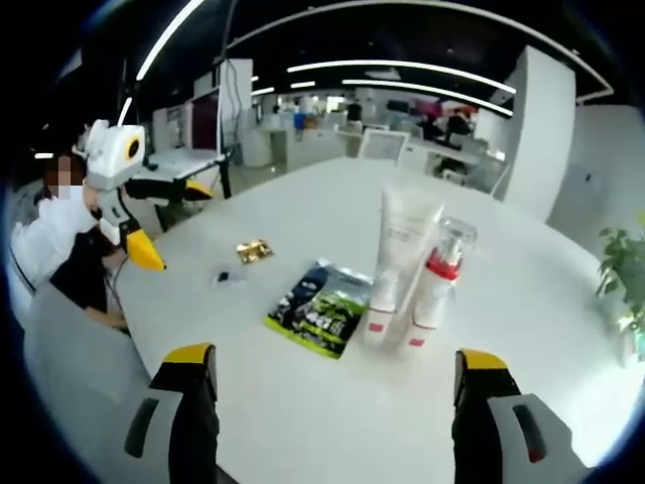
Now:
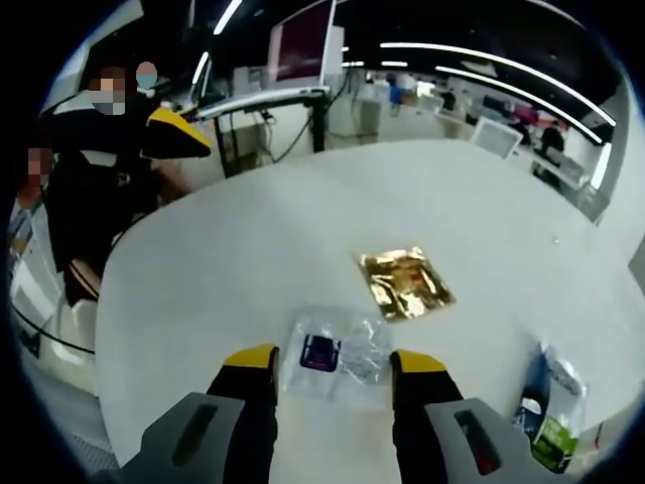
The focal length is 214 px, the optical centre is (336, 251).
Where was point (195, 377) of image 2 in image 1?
[181, 297]
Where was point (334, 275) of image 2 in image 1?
[227, 256]
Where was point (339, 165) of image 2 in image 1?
[234, 208]
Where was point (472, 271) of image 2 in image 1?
[288, 243]
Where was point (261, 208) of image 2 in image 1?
[197, 238]
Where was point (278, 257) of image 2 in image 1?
[206, 255]
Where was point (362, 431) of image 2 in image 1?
[234, 296]
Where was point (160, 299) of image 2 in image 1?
[160, 282]
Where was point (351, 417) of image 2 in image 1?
[231, 293]
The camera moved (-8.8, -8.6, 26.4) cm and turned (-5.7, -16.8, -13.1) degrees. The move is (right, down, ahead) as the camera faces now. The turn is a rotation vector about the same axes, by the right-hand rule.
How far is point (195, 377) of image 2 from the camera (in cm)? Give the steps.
Same point in image 1: (181, 297)
Lens distortion: too large to triangulate
Estimated depth ≈ 9.7 cm
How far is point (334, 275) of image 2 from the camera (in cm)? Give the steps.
Same point in image 1: (227, 256)
Lens distortion: too large to triangulate
Estimated depth ≈ 16.6 cm
